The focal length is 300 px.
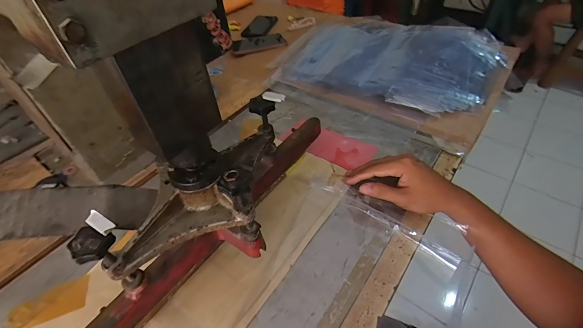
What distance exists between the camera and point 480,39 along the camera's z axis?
777 millimetres

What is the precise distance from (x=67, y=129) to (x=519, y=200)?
208.3cm

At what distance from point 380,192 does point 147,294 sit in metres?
0.329

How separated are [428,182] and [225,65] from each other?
61.4cm

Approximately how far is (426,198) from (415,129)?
0.218 m

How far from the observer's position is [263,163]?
0.460m

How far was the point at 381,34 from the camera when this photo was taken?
888 mm

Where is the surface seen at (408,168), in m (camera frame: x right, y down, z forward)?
(0.168, 0.006, 0.429)

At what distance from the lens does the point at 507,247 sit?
1.344 feet

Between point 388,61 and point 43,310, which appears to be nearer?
point 43,310

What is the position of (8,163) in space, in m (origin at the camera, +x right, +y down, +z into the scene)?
(-0.564, -0.002, 0.596)

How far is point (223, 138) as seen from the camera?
614 mm

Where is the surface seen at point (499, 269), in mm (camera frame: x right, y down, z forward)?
(297, 151, 427)

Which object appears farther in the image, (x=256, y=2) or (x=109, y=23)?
(x=256, y=2)

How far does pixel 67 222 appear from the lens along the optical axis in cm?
33.4

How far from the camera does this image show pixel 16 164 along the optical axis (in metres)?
0.594

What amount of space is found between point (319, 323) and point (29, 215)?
349 mm

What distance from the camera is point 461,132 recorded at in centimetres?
57.2

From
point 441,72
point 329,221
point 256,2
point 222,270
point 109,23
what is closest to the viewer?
point 109,23

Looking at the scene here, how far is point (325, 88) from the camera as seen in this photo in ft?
2.278

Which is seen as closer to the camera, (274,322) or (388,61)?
(274,322)

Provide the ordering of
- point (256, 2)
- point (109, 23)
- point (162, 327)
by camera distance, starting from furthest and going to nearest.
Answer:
point (256, 2) > point (162, 327) > point (109, 23)

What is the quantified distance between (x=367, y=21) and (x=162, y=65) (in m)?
0.906
